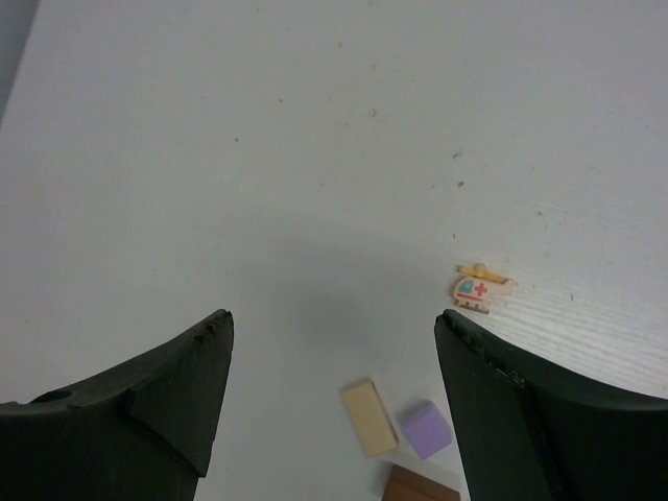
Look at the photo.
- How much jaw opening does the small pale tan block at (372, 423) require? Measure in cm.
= 3.0
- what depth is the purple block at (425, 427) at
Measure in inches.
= 12.8
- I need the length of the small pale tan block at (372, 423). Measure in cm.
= 6.0
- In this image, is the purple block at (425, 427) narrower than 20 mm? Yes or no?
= no
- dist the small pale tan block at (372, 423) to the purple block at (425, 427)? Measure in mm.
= 48
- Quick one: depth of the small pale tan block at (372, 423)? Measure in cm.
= 35.0
